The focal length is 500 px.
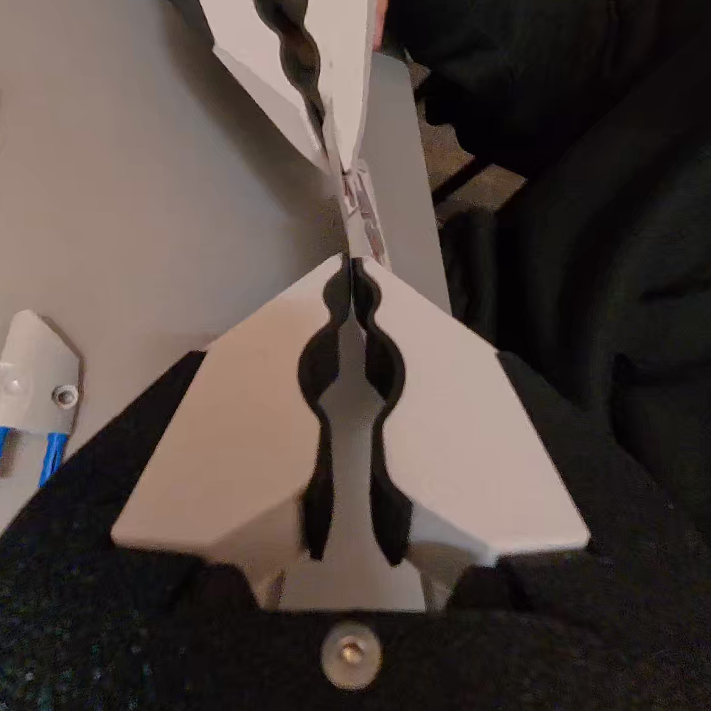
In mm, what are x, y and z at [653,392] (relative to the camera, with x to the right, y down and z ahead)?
(152, 16, 256)

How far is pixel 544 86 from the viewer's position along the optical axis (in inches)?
12.91

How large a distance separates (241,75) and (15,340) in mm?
117

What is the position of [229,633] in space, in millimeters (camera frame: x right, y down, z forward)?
(-13, 28, 55)

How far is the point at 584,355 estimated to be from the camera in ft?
0.874

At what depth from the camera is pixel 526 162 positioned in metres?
0.392

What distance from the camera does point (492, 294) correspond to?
323mm

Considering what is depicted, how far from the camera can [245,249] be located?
0.746 feet

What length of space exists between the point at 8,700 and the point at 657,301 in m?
0.283

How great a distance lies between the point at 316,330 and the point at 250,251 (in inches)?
5.49

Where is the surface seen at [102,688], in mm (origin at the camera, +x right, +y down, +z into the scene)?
(-24, 31, 51)

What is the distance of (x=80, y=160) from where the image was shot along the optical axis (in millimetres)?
197

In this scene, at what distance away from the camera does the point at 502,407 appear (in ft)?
0.282

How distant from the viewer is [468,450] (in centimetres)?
7.9

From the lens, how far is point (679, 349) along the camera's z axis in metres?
0.251
